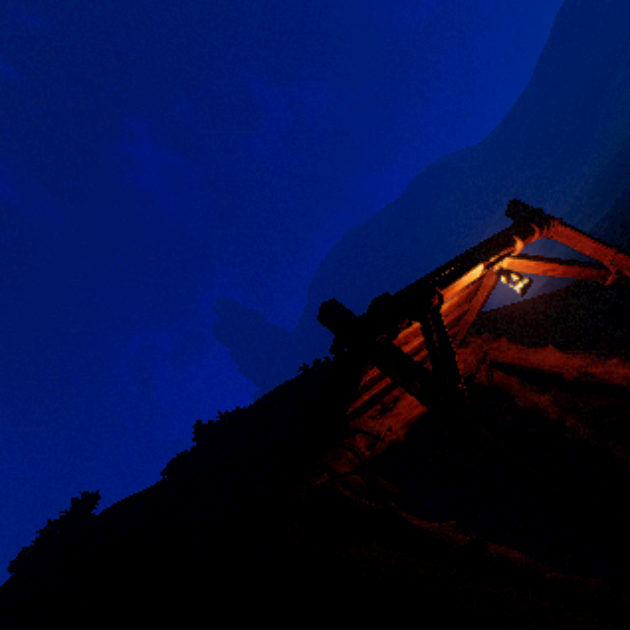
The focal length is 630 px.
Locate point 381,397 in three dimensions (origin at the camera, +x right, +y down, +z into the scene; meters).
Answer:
(0.93, 1.20, 8.95)

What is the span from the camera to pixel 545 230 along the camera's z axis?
31.1 feet

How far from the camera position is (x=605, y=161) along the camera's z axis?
2560 inches

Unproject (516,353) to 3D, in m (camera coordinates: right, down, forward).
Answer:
(3.22, 0.69, 10.52)

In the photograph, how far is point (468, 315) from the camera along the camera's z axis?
10.3 m

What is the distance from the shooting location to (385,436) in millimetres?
8438

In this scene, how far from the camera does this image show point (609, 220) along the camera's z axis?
40243mm

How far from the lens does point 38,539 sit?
9051mm

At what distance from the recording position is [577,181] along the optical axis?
8271 centimetres

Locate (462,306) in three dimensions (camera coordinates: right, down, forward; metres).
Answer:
(2.28, -0.07, 10.14)

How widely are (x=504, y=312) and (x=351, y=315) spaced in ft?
28.2

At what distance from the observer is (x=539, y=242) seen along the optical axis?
266 ft

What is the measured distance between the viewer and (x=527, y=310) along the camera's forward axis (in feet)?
45.7
